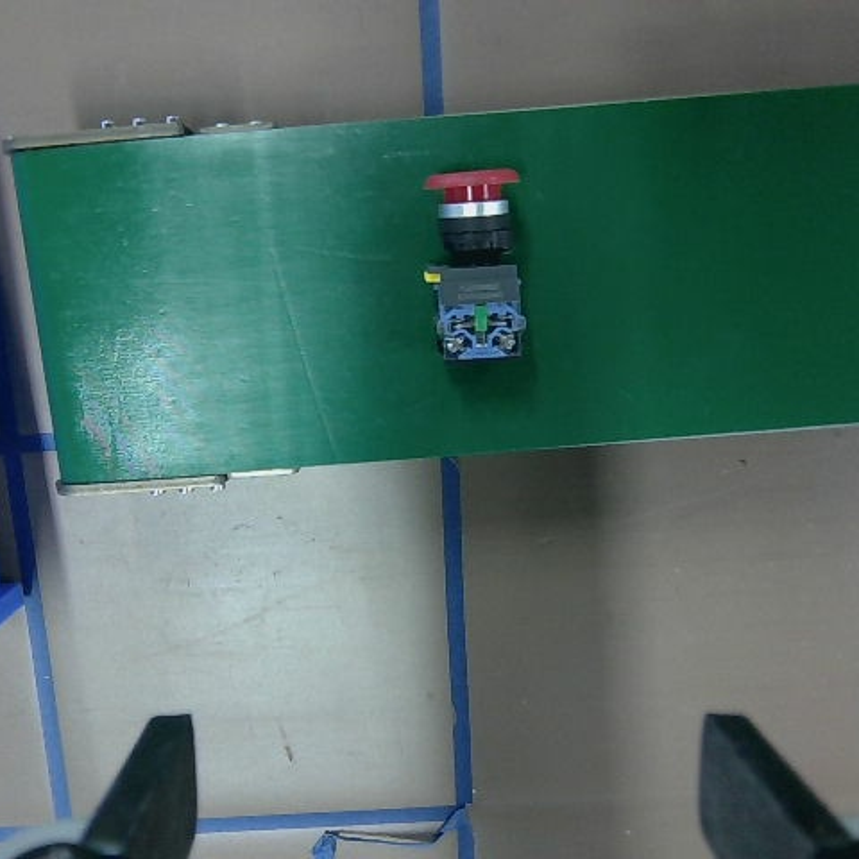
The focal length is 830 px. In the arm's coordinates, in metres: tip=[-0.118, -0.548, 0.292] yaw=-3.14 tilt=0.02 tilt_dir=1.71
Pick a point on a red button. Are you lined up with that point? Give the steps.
Red button: at (476, 269)
Spot straight below the gripper: (416, 465)
Offset right in the image ≈ 0.026 m
Offset up in the image ≈ 0.100 m
Image right, in the arm's axes = (cos(yaw), sin(yaw)) = (cos(-3.14), sin(-3.14)) = (-1.000, -0.002)
Image up, in the arm's axes = (-sin(yaw), cos(yaw)) = (0.002, -1.000)
Move = offset right × image right + offset up × image up = 0.026 × (-1.000, -0.002) + 0.100 × (0.002, -1.000) = (-0.026, -0.100) m
New position = tip + move = (-0.118, -0.548) + (-0.026, -0.100) = (-0.144, -0.648) m
Length of the move = √((-0.026)² + (-0.100)²) = 0.103 m
Lined up (within 0.02 m)? 0.103 ≥ 0.02, so no
